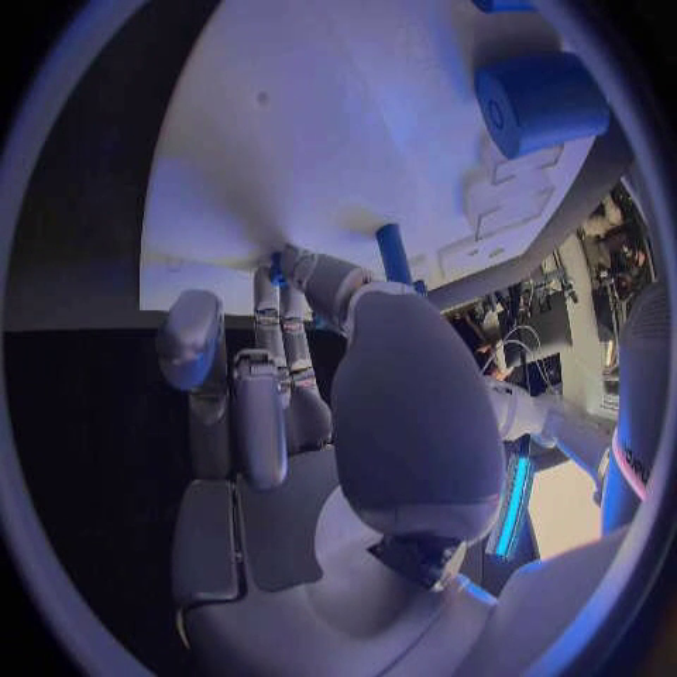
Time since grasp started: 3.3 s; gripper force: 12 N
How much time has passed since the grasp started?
3.3 seconds have passed since the grasp started.
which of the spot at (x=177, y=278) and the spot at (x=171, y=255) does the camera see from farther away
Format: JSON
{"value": "spot at (x=177, y=278)"}
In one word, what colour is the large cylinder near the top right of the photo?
Blue
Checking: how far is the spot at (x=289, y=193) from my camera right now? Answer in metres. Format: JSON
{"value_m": 0.083}
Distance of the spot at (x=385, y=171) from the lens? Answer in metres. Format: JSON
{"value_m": 0.083}
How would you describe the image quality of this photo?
Slightly blurry, with fisheye distortion
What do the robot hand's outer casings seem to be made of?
They seem to be made of smooth, hard plastic.
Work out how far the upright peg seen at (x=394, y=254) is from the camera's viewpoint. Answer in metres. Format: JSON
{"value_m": 0.111}
